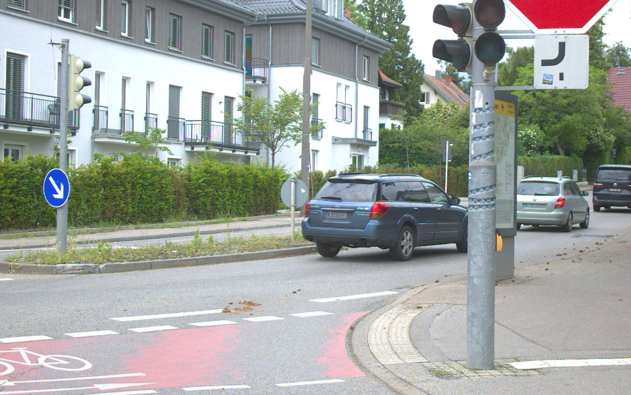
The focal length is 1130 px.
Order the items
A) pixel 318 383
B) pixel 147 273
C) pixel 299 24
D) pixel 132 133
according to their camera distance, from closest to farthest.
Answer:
pixel 318 383 < pixel 147 273 < pixel 132 133 < pixel 299 24

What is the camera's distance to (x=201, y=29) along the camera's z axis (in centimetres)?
4931

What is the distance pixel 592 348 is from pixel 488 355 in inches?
65.9

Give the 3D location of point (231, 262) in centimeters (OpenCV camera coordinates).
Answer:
(-140, 108, 1887)

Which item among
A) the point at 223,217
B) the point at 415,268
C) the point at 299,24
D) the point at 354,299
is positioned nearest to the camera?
the point at 354,299

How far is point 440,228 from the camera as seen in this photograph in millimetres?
20476

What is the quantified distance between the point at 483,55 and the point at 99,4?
35161mm

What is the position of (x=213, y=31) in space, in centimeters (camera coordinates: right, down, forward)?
(-458, -741, 5092)

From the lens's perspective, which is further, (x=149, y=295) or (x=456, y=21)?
(x=149, y=295)

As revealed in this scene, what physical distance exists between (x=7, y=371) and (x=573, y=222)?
23.0m

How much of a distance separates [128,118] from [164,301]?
31.4m

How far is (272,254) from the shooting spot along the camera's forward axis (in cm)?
1984

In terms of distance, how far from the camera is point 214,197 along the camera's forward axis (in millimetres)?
36532

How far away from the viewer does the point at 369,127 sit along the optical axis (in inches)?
2630

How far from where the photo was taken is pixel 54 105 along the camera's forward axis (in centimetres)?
3982

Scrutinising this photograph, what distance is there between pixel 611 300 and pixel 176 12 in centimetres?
3646

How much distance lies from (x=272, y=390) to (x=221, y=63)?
43471 mm

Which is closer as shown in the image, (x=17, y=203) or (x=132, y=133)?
(x=17, y=203)

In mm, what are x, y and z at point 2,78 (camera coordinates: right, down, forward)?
(-10323, -3906, 37226)

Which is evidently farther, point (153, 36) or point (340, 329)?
point (153, 36)

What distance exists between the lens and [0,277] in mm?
16483

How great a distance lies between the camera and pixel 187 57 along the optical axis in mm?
48161

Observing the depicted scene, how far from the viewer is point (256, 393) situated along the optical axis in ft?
26.8
